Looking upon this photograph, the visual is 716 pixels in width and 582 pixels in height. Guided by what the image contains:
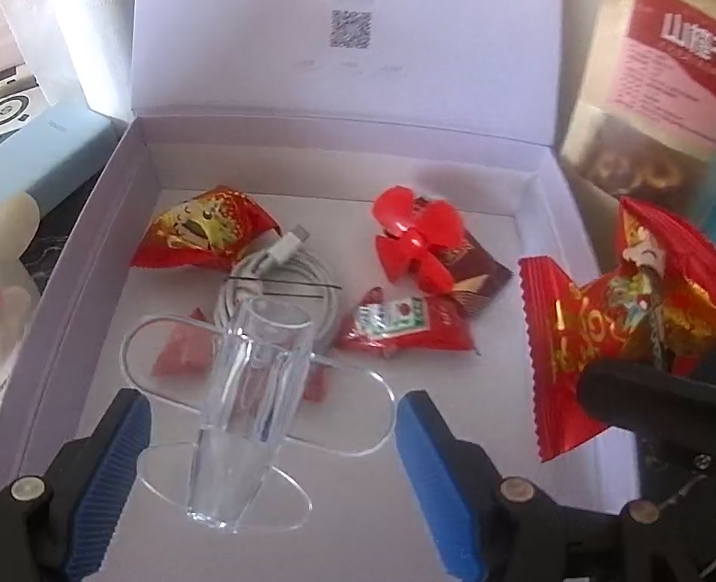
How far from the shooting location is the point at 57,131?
0.801ft

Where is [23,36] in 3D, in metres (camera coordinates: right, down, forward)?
(-0.220, -0.174, 0.220)

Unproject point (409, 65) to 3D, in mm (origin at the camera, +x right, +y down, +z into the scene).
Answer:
(29, -109, 210)

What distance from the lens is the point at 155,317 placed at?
8.19 inches

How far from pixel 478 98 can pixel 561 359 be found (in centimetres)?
15.6

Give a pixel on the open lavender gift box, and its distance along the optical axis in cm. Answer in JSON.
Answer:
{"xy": [47, 313], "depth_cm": 15.0}

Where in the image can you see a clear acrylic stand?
(247, 426)

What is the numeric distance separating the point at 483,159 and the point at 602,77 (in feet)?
0.262

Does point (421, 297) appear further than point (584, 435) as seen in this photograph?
Yes

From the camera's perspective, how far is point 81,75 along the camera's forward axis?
236mm

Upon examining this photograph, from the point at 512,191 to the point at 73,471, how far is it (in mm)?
248

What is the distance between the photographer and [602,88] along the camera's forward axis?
0.189 metres

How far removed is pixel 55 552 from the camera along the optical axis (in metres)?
0.055

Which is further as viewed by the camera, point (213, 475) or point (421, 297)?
point (421, 297)

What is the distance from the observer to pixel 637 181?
210 millimetres

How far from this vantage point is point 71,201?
0.249 m

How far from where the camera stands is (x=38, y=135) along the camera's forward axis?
242mm

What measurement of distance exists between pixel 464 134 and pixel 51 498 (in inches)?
8.95

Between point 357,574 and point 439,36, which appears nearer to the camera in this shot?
point 357,574
